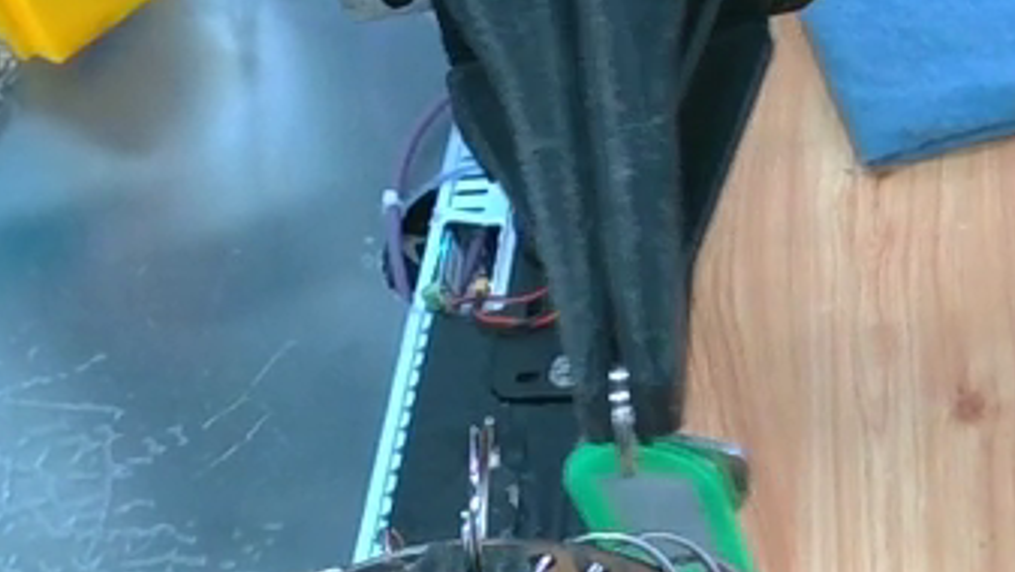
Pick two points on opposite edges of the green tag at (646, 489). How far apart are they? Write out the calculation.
Actual span ~ 2.5 cm
Edge pixels: (564, 466), (735, 514)
Apparent span = sqrt((735 - 564)**2 + (514 - 466)**2) = 178 px
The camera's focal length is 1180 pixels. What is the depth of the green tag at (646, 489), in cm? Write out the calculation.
Distance from the camera = focal length * actual span / apparent span = 1180 * 2.5 / 178 = 16.6 cm
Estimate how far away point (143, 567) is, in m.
0.512
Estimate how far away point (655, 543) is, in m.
0.163
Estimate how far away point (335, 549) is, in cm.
49.4
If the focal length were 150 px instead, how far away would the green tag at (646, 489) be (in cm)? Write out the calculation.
Distance from the camera = focal length * actual span / apparent span = 150 * 2.5 / 178 = 2.1 cm
